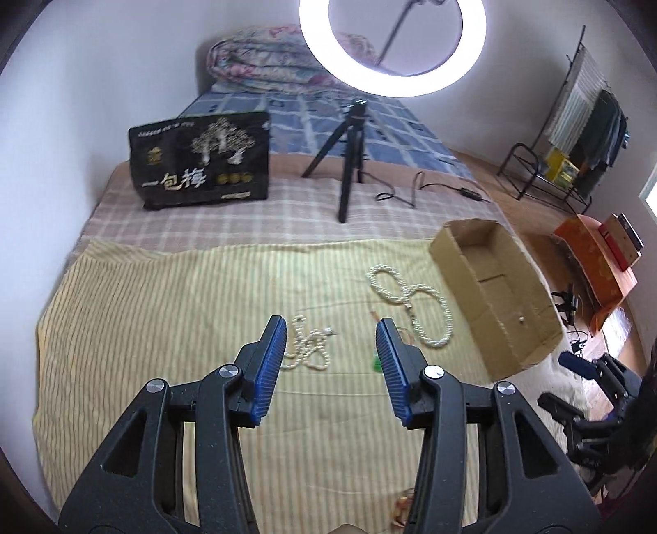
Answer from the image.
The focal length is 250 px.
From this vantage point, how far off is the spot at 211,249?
About 32.2 centimeters.

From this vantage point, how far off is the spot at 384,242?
About 38.8 centimeters.

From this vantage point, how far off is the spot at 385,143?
About 71.2 centimeters.

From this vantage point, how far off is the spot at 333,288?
About 32.7 centimeters.

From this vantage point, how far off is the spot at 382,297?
About 33.6 centimeters.

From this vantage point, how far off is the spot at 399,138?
About 77.3 centimeters.

